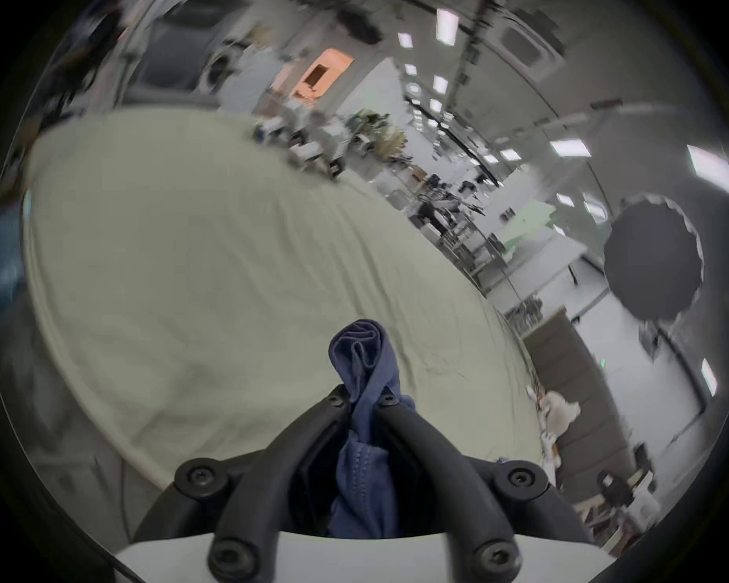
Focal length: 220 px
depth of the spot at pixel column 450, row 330 Around 60.1 centimetres.
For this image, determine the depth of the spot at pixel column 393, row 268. Around 60.9 centimetres.
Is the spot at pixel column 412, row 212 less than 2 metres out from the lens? No.
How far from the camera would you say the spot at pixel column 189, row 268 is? Around 22.9 centimetres.
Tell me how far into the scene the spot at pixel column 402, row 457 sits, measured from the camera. Around 6.4 centimetres.
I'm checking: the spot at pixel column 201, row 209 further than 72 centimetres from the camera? No.
